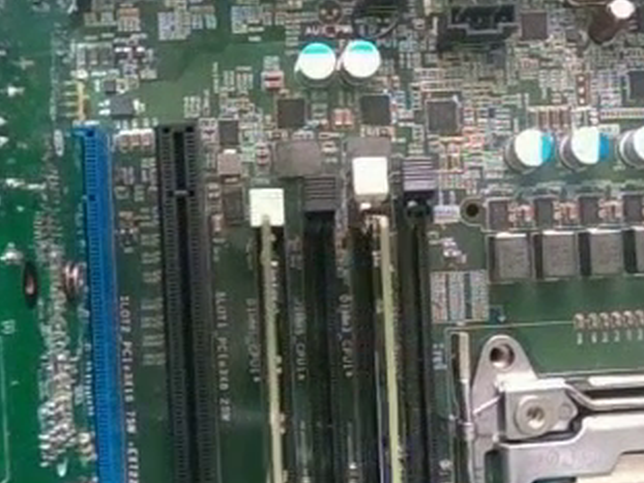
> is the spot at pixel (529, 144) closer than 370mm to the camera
yes
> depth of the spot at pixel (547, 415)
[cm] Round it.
About 18cm from the camera.
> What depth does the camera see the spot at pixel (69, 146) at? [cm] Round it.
Somewhere near 16cm.
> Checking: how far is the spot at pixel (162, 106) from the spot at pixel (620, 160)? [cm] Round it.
Roughly 10cm in a straight line.
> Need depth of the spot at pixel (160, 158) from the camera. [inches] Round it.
Around 7in.
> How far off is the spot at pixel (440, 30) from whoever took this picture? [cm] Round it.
About 18cm.
